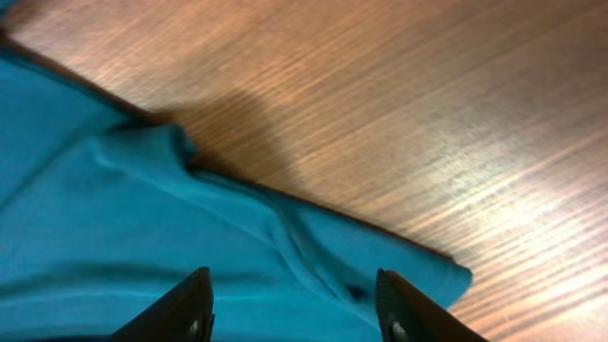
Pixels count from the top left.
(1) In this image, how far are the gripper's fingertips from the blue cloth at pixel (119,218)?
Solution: Something like 17.6 cm.
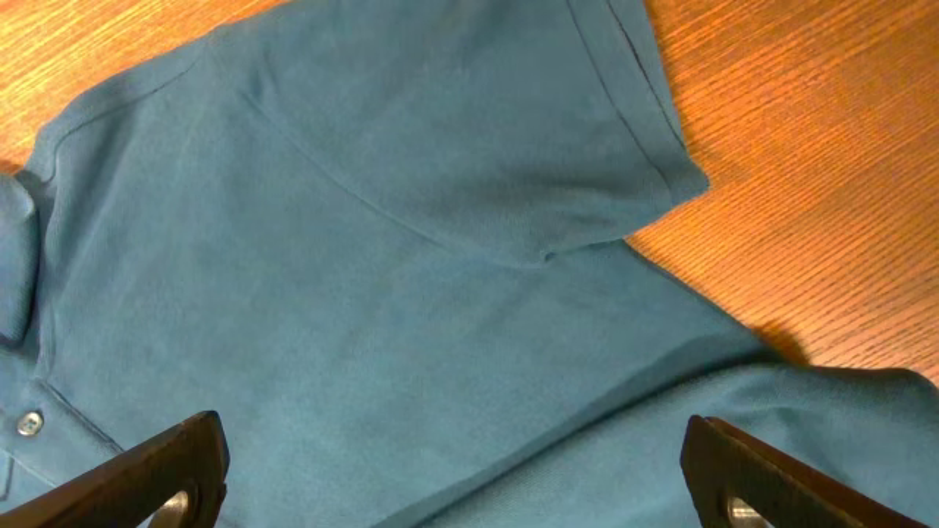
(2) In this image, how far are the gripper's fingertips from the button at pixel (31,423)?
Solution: Something like 29.0 cm.
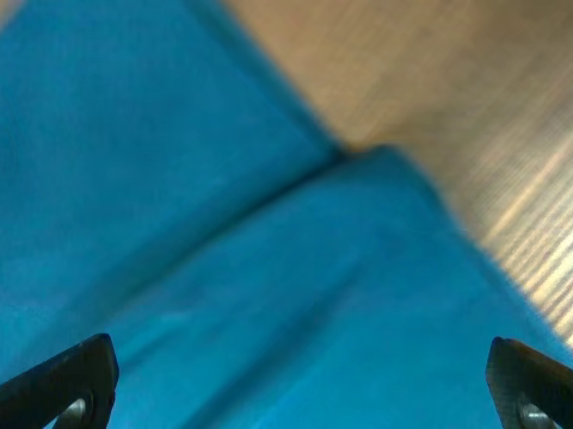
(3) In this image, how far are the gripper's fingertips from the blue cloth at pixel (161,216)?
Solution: Something like 15.0 cm.
